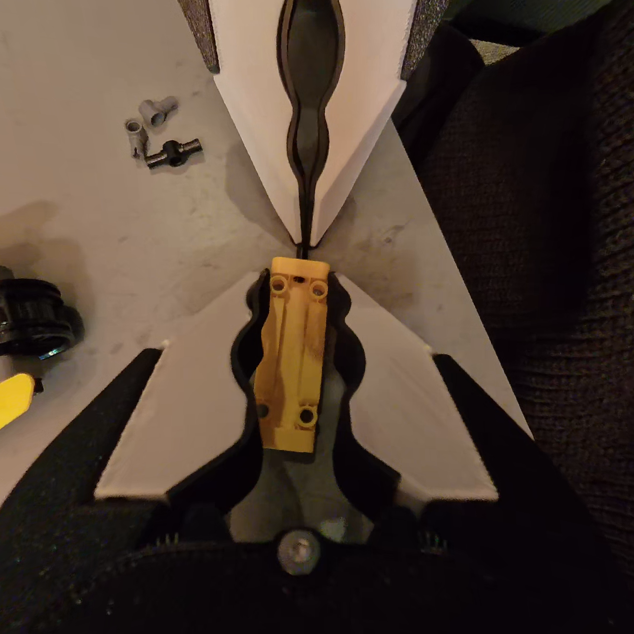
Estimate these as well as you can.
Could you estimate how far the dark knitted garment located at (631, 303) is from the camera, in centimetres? About 13.0 centimetres
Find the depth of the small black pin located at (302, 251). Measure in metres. About 0.155 metres
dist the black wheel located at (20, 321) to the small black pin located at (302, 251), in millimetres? About 100 millimetres
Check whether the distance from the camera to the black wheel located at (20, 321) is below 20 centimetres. Yes
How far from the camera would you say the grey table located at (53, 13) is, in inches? About 6.7 inches
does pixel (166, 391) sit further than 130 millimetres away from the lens No
